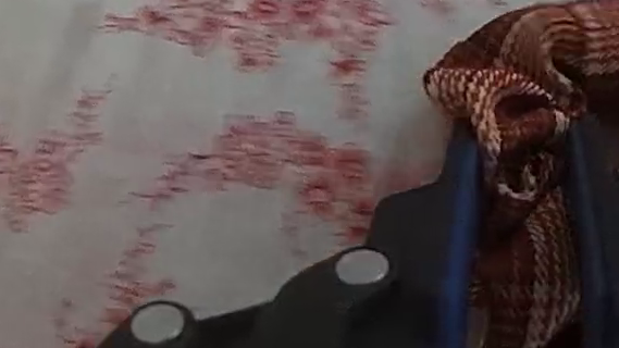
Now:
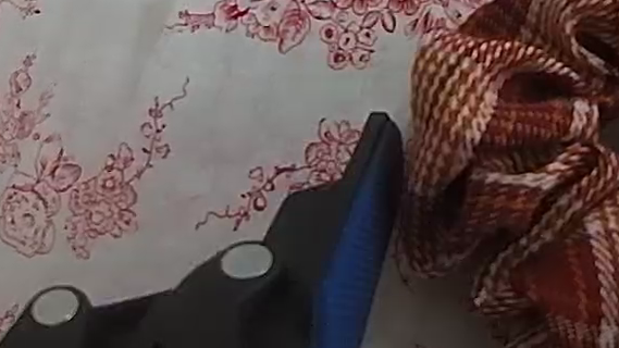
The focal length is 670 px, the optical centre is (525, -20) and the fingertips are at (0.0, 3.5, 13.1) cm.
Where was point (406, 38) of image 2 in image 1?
[304, 45]
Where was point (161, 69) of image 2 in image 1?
[90, 65]
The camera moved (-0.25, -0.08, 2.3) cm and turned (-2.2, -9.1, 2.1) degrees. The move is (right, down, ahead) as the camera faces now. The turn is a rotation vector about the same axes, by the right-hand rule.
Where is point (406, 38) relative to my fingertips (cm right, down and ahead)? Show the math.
Same point in image 1: (304, 45)
Lens distortion: too large to triangulate
Depth by eye ~ 14.3 cm
Right of the camera = (x - centre x) * depth / focal length = (406 - 525) * 14.3 / 670 = -2.5 cm
Down from the camera = (y - centre y) * depth / focal length = (38 - (-20)) * 14.3 / 670 = 1.2 cm
From the fingertips = (right, down, depth) - fingertips = (-2.5, 1.2, 14.3) - (0.0, 3.5, 13.1) = (-2.5, -2.3, 1.2) cm
Between the fingers? no
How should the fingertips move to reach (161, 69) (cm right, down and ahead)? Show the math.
Same point in image 1: (90, 65)
Lens distortion: too large to triangulate
Depth by eye ~ 13.6 cm
Right of the camera ~ -8.3 cm
Down from the camera ~ 2.0 cm
From the fingertips = (right, down, depth) - fingertips = (-8.3, 2.0, 13.6) - (0.0, 3.5, 13.1) = (-8.3, -1.5, 0.5) cm
Between the fingers? no
